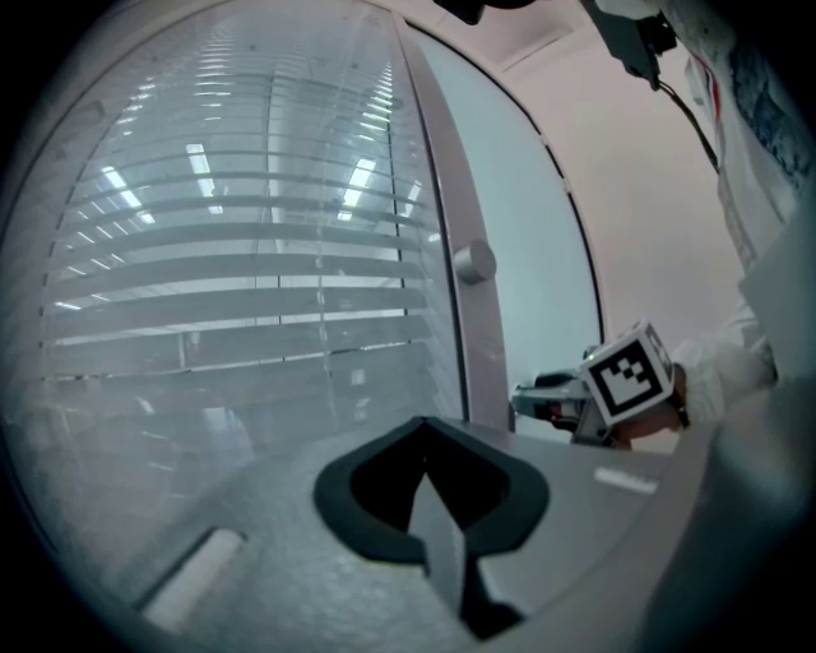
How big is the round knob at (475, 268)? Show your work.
True size: about 2.5 cm
Edges: (468, 244), (480, 282)
Size in pixels = sqrt((480 - 468)^2 + (282 - 244)^2) = 40 px
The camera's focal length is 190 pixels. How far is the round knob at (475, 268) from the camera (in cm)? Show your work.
Distance = focal length * true size / size in pixels = 190 * 2.5 / 40 = 11.9 cm
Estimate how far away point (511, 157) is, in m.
0.331
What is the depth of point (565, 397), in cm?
15.5
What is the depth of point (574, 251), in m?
0.494
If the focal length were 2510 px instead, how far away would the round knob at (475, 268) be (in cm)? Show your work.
Distance = focal length * true size / size in pixels = 2510 * 2.5 / 40 = 156.9 cm
